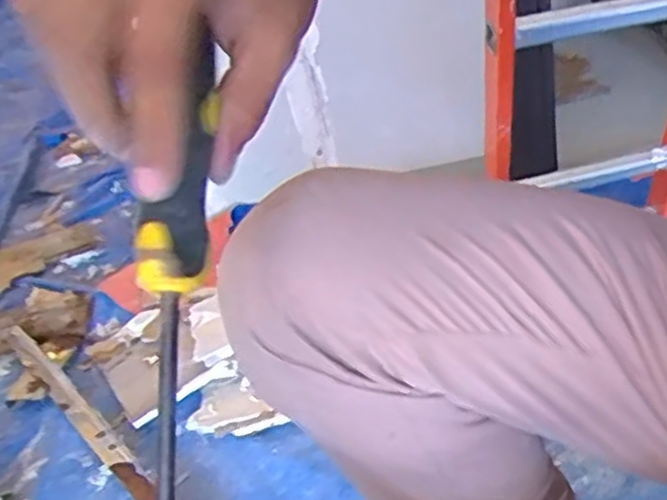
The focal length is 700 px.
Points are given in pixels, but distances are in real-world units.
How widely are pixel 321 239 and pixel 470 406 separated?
0.14m

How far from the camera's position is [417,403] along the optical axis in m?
0.38

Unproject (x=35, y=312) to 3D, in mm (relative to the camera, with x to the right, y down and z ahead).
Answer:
(-471, 110, 1306)

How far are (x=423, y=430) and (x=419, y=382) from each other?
3.4 centimetres

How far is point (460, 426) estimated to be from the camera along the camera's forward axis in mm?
395

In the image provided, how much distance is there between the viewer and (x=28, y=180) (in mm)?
1980

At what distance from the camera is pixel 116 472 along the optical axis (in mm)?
965

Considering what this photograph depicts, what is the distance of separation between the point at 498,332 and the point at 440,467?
0.10 meters

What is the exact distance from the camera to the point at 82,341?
4.107 ft

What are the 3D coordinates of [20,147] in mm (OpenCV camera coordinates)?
(-797, -267, 2137)

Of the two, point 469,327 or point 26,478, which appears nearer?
point 469,327

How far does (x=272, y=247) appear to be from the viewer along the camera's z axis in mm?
345

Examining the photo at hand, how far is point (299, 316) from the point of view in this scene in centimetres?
34.6

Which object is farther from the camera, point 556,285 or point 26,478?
point 26,478

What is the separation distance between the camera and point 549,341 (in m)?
0.37

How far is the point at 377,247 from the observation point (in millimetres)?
347

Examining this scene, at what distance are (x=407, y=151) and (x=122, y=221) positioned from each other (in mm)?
621

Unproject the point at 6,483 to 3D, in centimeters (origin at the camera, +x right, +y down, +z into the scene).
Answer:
(-40.8, 30.8, 102.1)

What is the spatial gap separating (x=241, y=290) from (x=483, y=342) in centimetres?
12.6

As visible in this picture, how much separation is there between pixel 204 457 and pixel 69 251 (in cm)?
69.2
